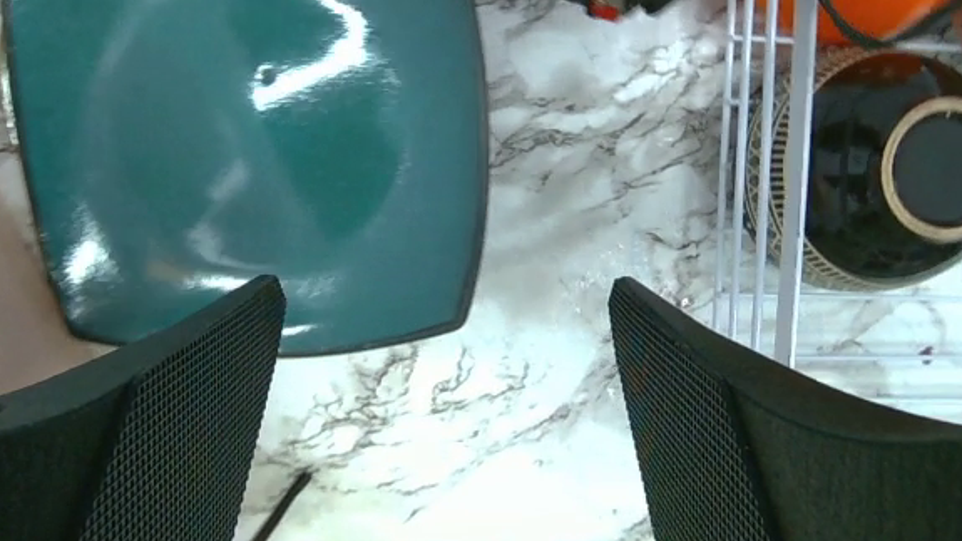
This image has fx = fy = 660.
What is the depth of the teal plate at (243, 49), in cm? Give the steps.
Real span ≈ 16.6 cm
Edges: (18, 135), (484, 93)
Apparent span = √((484 - 18)² + (135 - 93)²) = 468 px
Distance from the camera = focal length × real span / apparent span = 660 × 16.6 / 468 = 23.4 cm
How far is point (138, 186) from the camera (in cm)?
23.3
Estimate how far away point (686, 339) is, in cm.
10.4
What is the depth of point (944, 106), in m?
0.243
